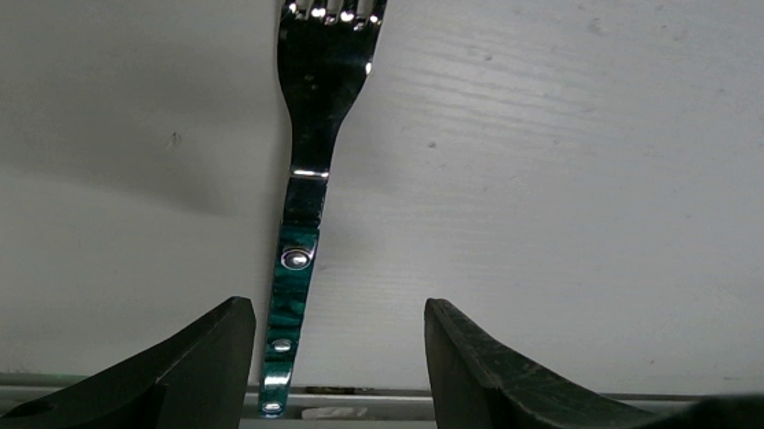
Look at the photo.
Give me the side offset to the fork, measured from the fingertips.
Approximately 1 mm to the left.
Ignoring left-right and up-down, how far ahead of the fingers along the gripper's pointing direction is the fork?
Roughly 36 mm ahead of the tips.
